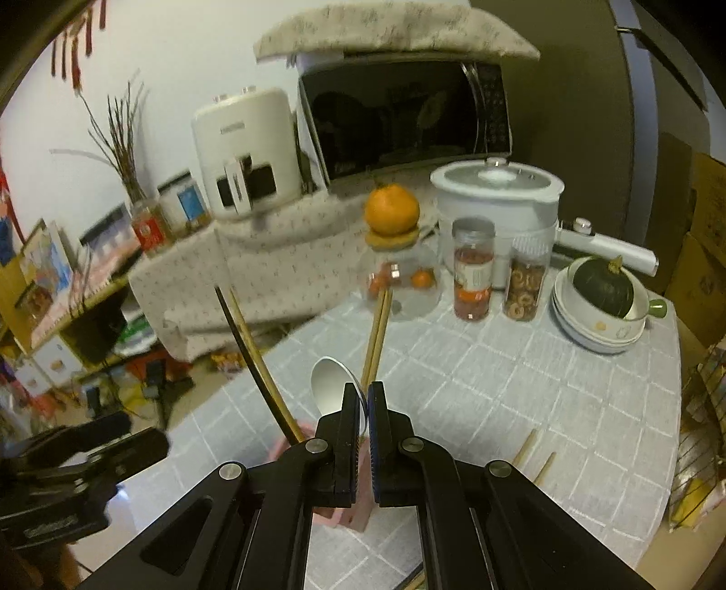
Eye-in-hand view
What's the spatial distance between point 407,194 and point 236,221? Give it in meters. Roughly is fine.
about 0.41 m
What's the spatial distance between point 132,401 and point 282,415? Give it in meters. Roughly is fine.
about 0.98 m
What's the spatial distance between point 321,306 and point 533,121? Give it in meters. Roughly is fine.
about 0.81 m
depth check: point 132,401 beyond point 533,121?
yes
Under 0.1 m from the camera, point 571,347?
no
